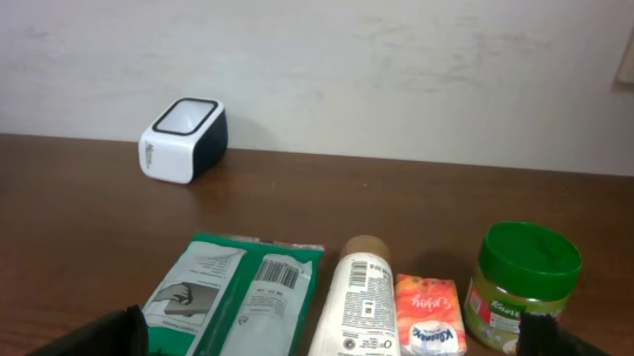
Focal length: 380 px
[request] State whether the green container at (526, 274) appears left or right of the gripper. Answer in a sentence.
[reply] Relative to the gripper, the green container at (526, 274) is on the right.
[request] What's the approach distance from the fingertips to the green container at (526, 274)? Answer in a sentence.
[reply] Looking down the gripper's axis, the fingertips are behind the green container at (526, 274) by 0.141 meters.
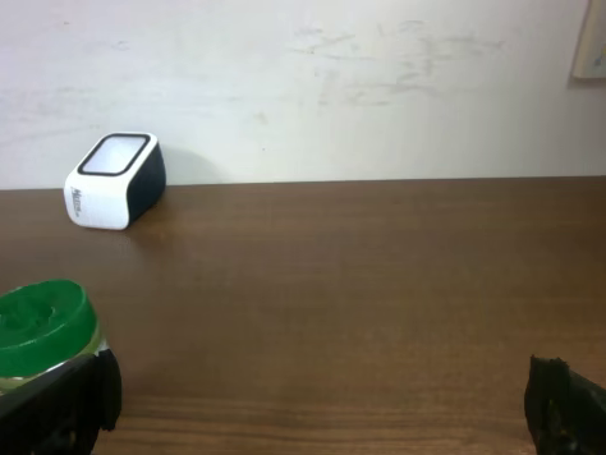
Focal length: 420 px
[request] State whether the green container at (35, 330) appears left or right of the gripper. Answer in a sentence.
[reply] Relative to the gripper, the green container at (35, 330) is on the left.
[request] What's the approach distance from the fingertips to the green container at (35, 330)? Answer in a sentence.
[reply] Looking down the gripper's axis, the fingertips are behind the green container at (35, 330) by 0.122 meters.
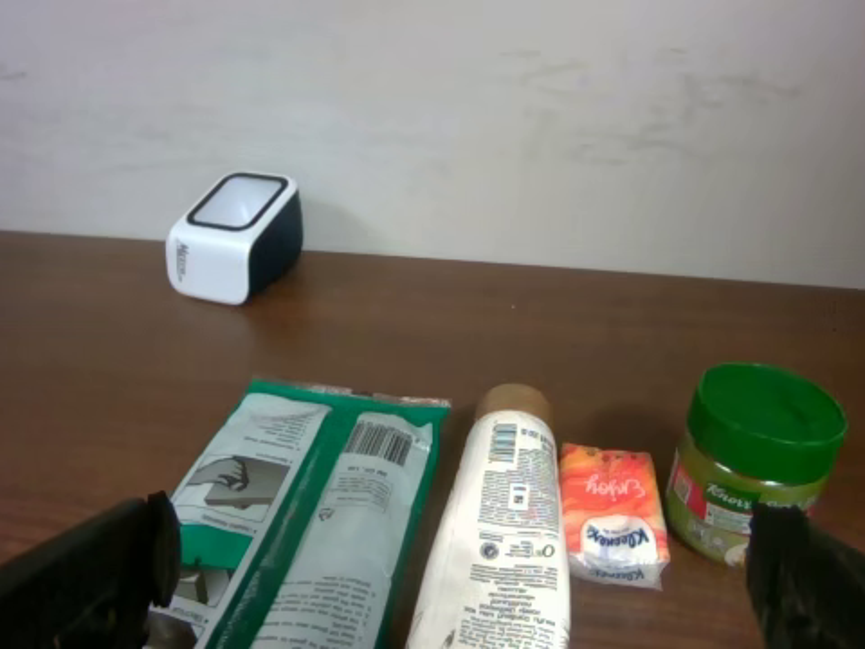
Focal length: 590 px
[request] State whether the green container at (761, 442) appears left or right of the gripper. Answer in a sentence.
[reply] Relative to the gripper, the green container at (761, 442) is on the right.
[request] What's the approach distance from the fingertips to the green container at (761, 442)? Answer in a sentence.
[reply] Looking down the gripper's axis, the fingertips are behind the green container at (761, 442) by 0.141 meters.
